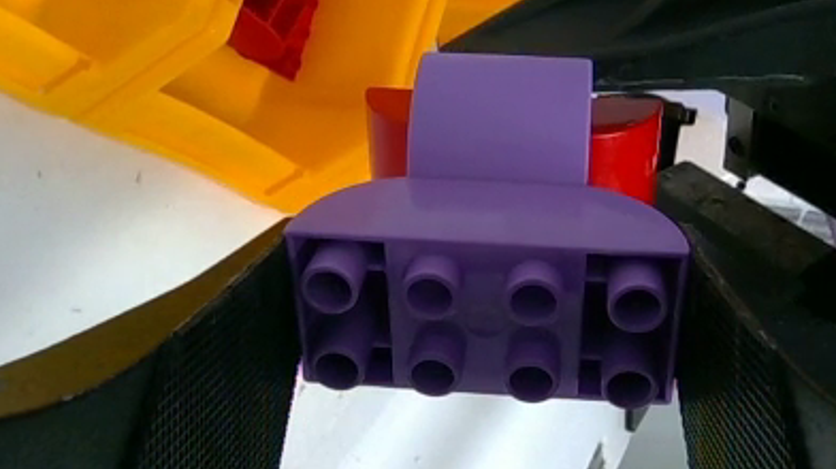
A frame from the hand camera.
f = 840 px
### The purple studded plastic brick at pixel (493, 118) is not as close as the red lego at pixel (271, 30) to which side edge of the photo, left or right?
left

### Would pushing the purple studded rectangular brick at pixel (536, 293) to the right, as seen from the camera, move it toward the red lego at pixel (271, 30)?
no

